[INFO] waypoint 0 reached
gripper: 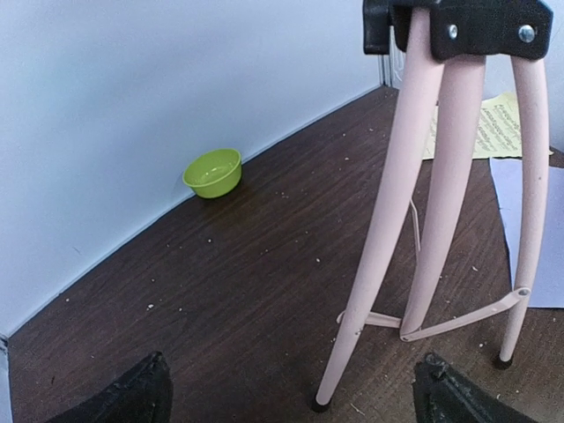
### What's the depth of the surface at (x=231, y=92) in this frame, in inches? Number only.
21.0

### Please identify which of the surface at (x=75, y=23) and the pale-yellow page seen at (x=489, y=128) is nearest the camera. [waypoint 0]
surface at (x=75, y=23)

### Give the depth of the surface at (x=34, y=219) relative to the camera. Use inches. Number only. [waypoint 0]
15.6

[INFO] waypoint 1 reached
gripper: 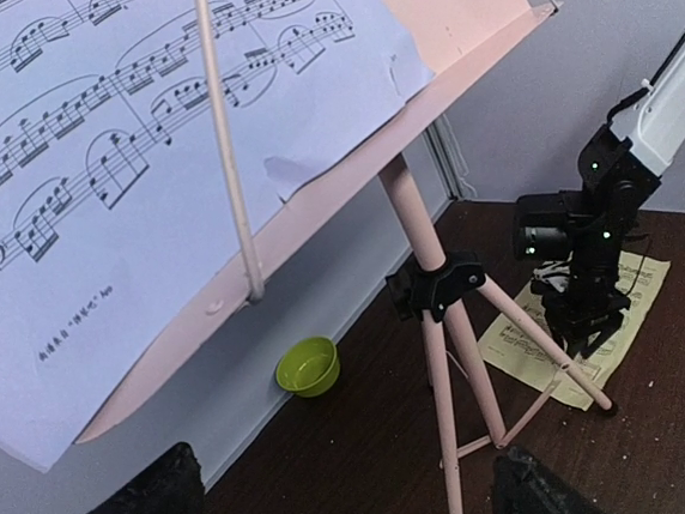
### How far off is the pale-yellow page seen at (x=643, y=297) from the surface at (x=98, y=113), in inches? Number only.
25.4

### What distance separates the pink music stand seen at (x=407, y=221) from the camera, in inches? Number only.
9.9

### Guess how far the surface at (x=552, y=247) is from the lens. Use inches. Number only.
15.0

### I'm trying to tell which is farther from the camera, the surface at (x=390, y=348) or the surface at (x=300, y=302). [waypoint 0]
surface at (x=300, y=302)

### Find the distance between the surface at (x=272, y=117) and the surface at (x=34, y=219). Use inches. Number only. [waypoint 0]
20.6

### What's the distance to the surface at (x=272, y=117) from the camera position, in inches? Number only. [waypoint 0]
24.3

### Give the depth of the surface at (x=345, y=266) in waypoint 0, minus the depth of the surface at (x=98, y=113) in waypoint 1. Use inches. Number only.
11.2

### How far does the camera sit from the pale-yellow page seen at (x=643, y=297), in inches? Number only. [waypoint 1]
18.8

